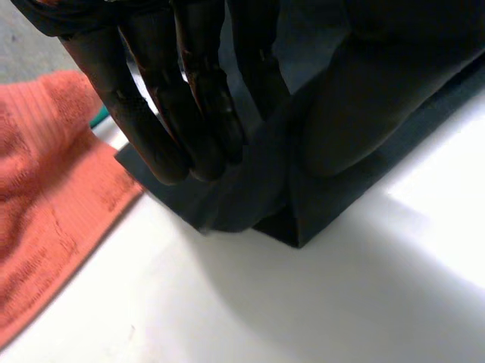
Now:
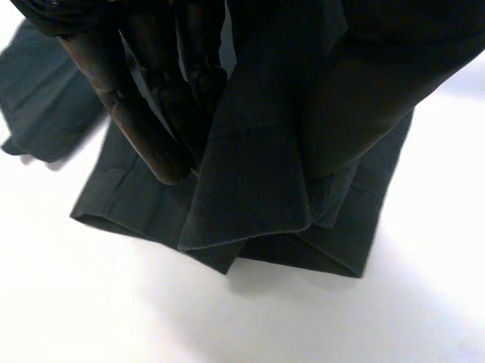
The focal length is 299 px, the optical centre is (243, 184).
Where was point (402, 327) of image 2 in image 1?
out of view
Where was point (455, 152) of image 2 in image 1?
out of view
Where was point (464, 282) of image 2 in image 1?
out of view
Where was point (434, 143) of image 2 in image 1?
out of view
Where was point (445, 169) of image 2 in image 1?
out of view
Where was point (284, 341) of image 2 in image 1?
out of view
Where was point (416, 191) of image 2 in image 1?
out of view
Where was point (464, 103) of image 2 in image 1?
out of view
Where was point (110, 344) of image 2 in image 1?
out of view
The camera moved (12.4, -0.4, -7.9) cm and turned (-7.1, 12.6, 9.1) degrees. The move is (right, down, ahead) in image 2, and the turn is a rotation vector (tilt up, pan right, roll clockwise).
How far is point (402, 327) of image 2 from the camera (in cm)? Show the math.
Same point in image 1: out of view, so can't triangulate
Depth: about 16.1 cm
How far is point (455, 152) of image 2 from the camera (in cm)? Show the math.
Same point in image 1: out of view, so can't triangulate
Depth: about 19.7 cm
